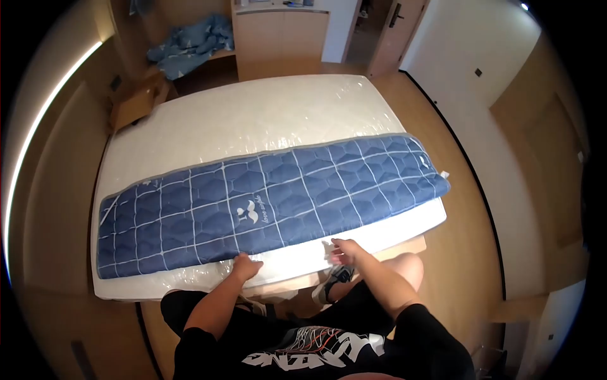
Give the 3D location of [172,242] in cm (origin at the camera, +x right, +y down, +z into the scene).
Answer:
(-46.1, 14.8, 59.7)

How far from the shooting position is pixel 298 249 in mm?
700

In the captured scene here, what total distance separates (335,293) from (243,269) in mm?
429

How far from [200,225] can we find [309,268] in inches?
17.26

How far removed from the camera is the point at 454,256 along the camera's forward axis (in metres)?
1.18

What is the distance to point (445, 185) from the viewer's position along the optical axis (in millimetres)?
825

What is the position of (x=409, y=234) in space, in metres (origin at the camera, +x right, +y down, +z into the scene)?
(0.552, 0.157, 0.840)

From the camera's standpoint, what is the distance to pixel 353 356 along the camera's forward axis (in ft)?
0.73

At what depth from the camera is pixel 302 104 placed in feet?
3.12

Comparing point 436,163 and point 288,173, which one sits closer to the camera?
point 288,173

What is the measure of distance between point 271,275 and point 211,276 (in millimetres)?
224

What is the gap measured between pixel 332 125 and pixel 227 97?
0.60 meters

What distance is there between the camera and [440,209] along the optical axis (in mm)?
822

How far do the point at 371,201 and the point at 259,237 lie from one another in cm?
45.8

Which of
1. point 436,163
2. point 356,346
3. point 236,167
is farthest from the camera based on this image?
point 436,163

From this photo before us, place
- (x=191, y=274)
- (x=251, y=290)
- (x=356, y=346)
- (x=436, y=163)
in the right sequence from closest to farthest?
(x=356, y=346), (x=191, y=274), (x=251, y=290), (x=436, y=163)

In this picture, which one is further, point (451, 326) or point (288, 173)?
point (451, 326)

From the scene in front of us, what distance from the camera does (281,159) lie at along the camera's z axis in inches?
31.05

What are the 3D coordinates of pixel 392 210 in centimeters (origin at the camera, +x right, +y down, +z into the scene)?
(39.9, 3.2, 75.0)

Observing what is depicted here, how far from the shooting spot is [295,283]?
865 mm

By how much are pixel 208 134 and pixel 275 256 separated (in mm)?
653

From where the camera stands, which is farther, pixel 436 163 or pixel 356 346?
pixel 436 163

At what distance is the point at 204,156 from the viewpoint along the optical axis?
806 mm
